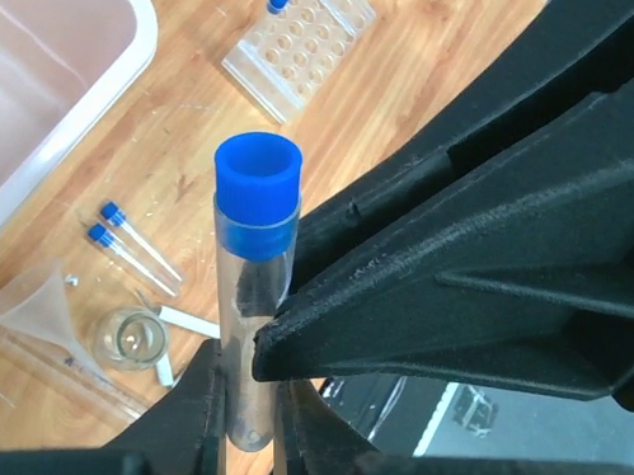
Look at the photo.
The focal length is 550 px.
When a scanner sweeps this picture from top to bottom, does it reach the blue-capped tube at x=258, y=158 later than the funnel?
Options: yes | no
no
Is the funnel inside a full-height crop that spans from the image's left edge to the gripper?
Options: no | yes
yes
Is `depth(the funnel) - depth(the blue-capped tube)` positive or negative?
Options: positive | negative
positive
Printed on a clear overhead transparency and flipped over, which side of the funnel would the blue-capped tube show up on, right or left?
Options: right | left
left
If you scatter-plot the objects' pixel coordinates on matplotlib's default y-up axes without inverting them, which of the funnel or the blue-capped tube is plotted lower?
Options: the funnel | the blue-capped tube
the blue-capped tube
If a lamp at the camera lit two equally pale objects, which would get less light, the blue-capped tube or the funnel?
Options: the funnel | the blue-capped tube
the funnel
